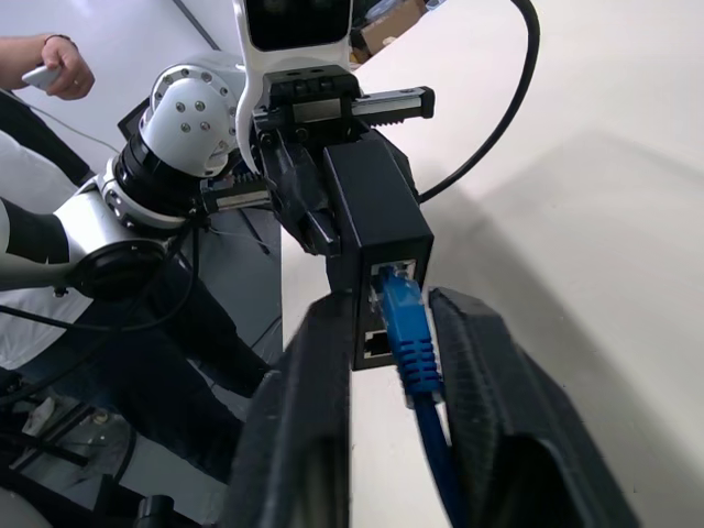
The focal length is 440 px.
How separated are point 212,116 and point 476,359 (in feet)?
0.742

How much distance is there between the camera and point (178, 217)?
299mm

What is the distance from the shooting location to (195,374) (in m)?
0.860

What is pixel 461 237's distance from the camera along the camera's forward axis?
27.5 cm

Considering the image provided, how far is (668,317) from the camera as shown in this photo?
176mm

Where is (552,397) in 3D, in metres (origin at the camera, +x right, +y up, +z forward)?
(0.031, -0.020, 0.064)

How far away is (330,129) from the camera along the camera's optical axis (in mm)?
171

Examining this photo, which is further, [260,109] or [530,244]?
[530,244]

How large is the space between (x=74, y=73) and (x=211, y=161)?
65.7 cm

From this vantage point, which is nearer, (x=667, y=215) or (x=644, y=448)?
(x=644, y=448)

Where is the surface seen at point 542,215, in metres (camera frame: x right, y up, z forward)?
(0.114, 0.029, 0.249)

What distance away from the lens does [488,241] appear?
259 mm

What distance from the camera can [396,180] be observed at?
12.1cm

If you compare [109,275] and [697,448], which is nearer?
[697,448]

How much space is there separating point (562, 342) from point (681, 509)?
0.072 m

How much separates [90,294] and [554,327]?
0.937ft

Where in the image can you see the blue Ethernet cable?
[409, 331]

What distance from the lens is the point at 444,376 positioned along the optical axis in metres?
0.074
